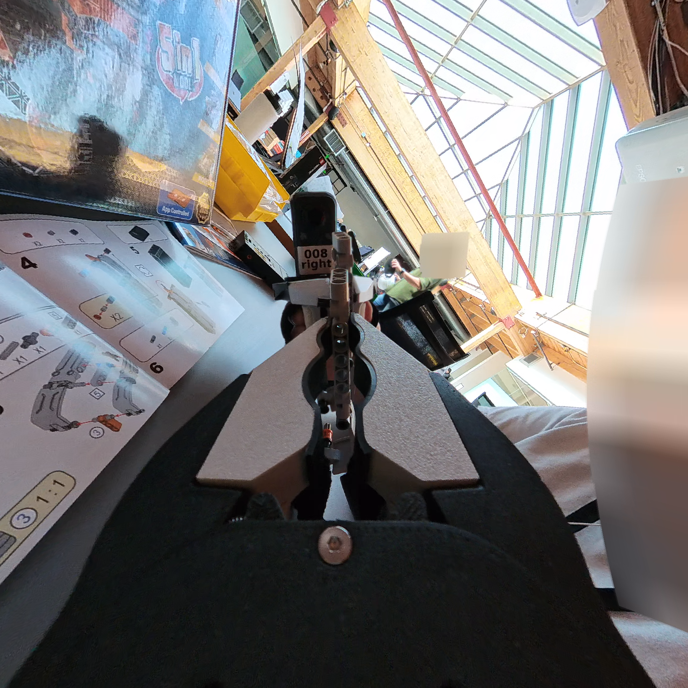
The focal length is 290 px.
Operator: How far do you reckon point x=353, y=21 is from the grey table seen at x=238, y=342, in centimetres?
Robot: 724.8 centimetres
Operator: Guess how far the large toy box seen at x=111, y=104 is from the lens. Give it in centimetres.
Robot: 17.1 centimetres
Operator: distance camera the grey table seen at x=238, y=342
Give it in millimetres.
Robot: 292 millimetres
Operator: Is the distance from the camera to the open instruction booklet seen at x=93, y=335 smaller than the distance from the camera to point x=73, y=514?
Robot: no
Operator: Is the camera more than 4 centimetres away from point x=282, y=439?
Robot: yes
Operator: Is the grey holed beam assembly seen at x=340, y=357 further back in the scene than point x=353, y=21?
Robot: no
